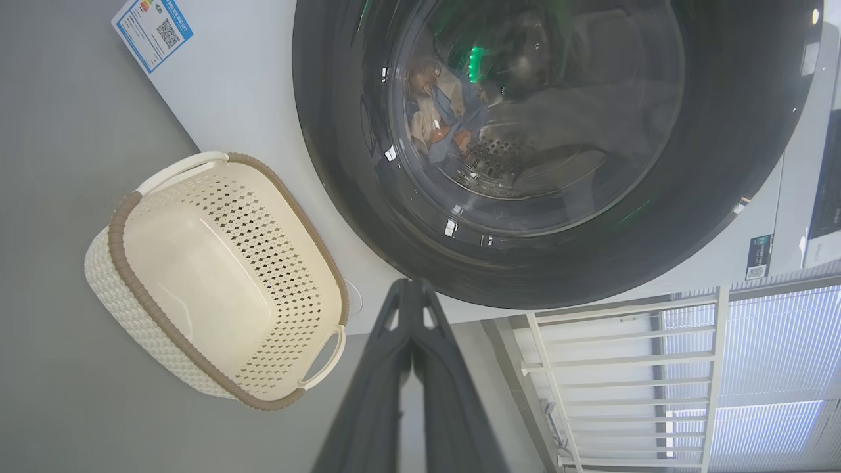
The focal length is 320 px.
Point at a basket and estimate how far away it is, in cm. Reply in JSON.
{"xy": [211, 271], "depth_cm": 44.7}
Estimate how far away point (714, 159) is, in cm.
27.5
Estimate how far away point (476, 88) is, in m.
0.383
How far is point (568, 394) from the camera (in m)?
1.717
